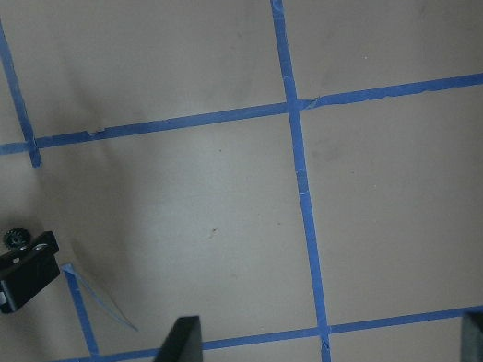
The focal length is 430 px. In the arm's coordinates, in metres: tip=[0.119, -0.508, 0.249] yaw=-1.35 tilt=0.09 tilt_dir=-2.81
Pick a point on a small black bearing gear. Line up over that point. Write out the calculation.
Small black bearing gear: at (17, 238)
Going straight down, the gripper lands at: (306, 177)
Gap right in the image ≈ -0.284 m
Gap up in the image ≈ -0.052 m
Image right, in the arm's axes = (cos(yaw), sin(yaw)) = (cos(-1.35), sin(-1.35)) = (0.219, -0.976)
Image up, in the arm's axes = (-sin(yaw), cos(yaw)) = (0.976, 0.219)
Move = gap right * image right + gap up * image up = -0.284 * (0.219, -0.976) + (-0.052) * (0.976, 0.219) = (-0.113, 0.266) m
New position = tip + move = (0.119, -0.508) + (-0.113, 0.266) = (0.006, -0.242) m
Distance to move = sqrt((-0.113)^2 + 0.266^2) = 0.289 m
Lined up to begin with (within 0.02 m)? 0.289 >= 0.02, so no
